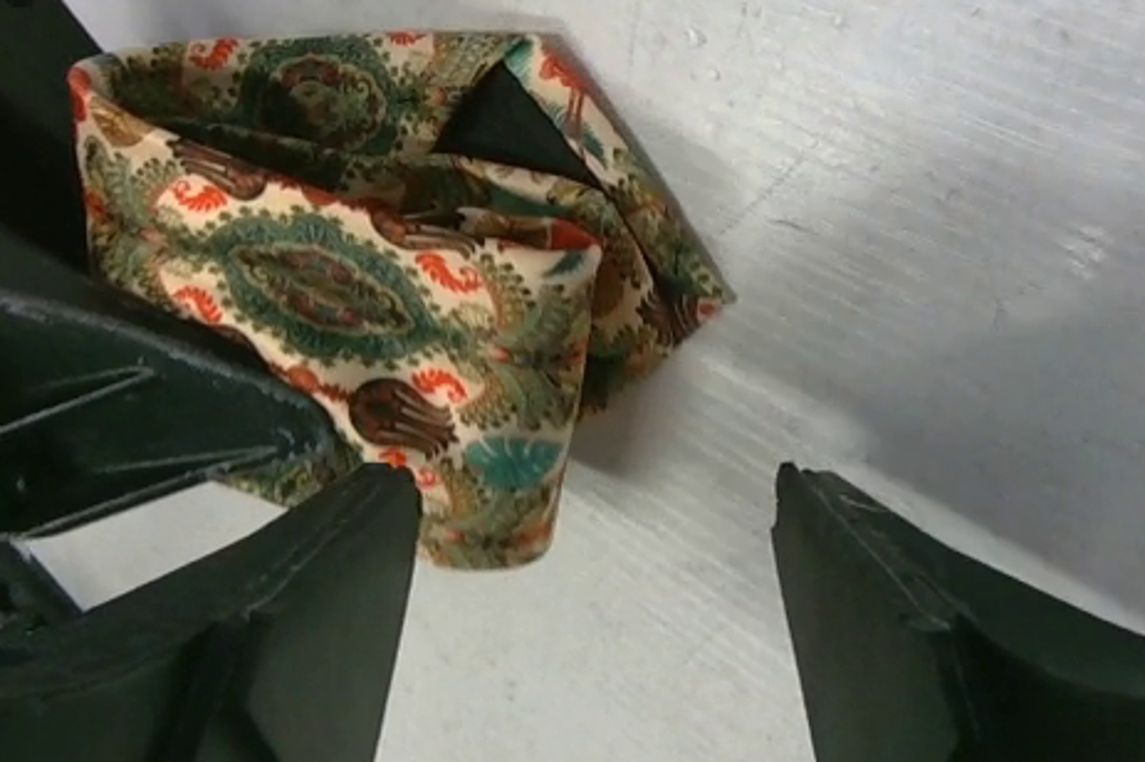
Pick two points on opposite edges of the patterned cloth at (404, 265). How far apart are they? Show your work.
Physical size ≈ 10.1 cm
Opposite edges: (247, 40), (557, 484)
Apparent size = √((557 − 247)² + (484 − 40)²) = 542 px
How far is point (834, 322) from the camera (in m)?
0.153
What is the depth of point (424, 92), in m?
0.176
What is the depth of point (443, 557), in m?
0.172
